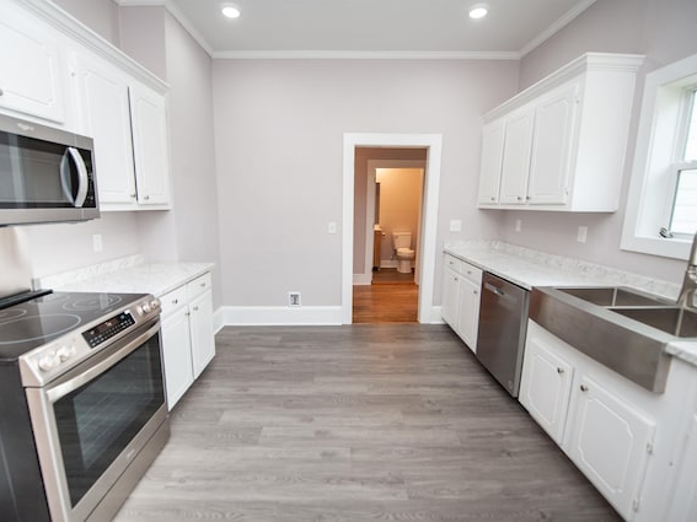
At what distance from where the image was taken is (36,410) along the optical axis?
3.57 ft

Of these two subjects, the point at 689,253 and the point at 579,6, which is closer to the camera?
the point at 689,253

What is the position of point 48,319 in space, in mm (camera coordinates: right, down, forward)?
(-1322, 260, 1382)

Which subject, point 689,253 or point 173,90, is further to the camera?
point 173,90

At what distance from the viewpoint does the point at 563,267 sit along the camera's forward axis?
109 inches

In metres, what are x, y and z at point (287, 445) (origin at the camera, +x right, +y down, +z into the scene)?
(-0.39, 1.16, 2.01)

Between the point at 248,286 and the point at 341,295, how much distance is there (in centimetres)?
113

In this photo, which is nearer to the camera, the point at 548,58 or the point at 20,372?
the point at 20,372

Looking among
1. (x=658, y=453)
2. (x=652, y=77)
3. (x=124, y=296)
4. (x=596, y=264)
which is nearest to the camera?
(x=658, y=453)

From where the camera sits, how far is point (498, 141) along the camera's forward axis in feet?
10.9

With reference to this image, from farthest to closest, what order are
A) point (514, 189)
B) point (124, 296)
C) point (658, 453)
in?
point (514, 189) > point (124, 296) > point (658, 453)

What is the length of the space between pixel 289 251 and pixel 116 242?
1.77m

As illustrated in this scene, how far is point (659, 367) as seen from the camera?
4.34 ft

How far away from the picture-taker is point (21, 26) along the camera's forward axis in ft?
4.60

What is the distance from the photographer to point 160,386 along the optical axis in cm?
184

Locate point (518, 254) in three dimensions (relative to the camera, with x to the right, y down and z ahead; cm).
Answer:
(180, -7, 345)

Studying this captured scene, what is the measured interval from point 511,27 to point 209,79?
307 centimetres

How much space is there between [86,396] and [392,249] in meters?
6.95

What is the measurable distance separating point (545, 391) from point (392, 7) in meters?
3.15

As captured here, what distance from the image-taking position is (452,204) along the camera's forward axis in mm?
3830

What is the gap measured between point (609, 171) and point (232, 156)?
348cm

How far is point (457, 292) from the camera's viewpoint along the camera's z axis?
3.49m

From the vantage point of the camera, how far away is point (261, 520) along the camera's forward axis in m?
1.53
